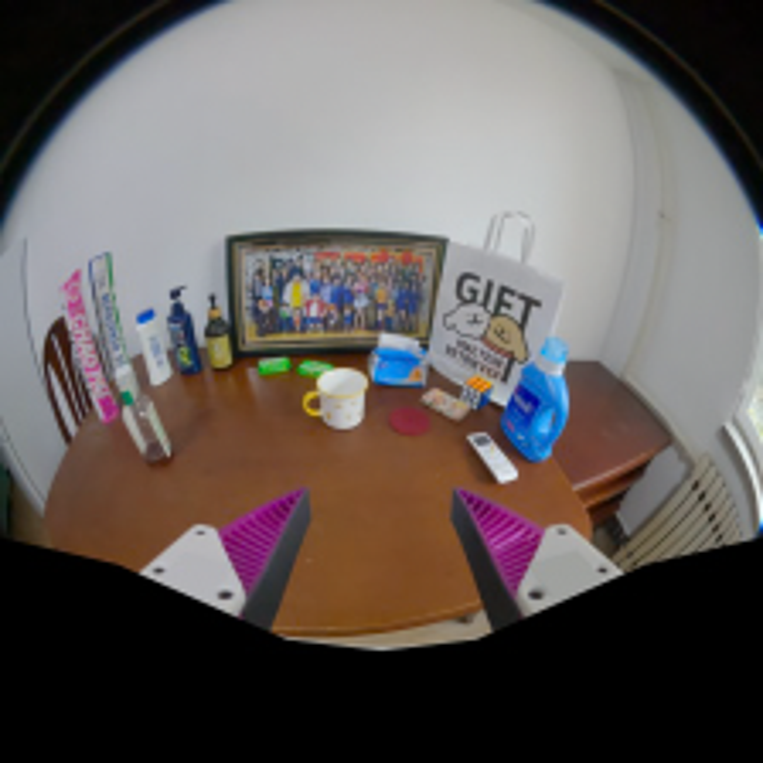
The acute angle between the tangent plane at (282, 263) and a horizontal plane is 78°.
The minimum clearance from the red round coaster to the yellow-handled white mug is 5.8 centimetres.
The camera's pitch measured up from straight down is 56°.
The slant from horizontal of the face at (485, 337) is 88°.
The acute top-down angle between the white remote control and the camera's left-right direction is 71°.
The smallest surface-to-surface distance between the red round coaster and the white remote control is 8.1 centimetres.
